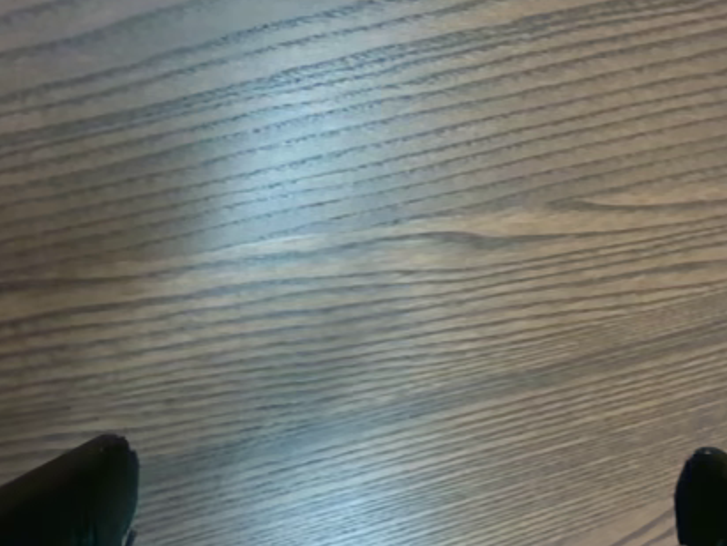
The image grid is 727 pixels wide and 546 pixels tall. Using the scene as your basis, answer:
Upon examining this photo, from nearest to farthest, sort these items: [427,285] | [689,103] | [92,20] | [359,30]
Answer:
[92,20] < [359,30] < [427,285] < [689,103]

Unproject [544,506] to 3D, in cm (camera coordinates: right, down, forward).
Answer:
(8.6, 11.1, 26.7)

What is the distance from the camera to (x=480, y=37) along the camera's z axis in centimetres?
23.0

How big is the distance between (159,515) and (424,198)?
156 millimetres

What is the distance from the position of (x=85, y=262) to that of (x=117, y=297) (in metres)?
0.016

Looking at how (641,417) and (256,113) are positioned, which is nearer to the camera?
(256,113)

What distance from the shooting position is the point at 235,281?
0.708 feet

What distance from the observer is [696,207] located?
271 mm

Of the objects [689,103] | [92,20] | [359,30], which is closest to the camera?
[92,20]

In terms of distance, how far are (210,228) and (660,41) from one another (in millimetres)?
218

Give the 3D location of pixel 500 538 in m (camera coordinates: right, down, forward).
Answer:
(0.064, 0.123, 0.262)

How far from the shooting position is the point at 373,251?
9.00 inches

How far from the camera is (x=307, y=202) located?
0.219m

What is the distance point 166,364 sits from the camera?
0.699 feet

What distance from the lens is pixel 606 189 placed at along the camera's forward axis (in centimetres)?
25.5

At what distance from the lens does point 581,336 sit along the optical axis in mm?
261

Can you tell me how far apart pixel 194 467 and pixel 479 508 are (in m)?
0.125

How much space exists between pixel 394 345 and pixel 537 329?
6.8 centimetres

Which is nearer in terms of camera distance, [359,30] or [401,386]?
[359,30]

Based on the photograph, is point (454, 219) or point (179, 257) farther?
point (454, 219)

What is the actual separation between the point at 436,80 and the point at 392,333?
4.07 inches

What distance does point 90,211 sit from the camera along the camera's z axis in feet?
0.658

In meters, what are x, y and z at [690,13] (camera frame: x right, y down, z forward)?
(0.155, -0.123, 0.256)
